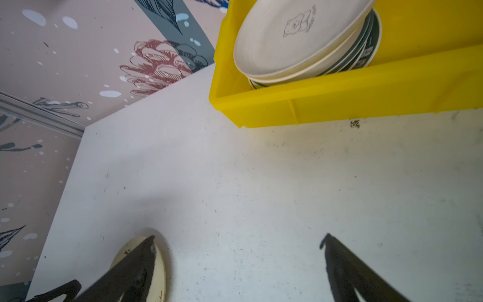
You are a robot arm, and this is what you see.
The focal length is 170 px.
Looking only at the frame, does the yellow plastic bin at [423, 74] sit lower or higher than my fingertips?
higher

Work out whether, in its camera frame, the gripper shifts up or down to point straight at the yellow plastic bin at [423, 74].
up

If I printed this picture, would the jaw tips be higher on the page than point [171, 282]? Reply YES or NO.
YES

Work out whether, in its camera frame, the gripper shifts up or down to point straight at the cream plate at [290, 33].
up

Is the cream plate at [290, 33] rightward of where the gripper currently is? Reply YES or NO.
YES

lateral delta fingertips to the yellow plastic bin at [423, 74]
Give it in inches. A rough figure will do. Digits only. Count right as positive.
6

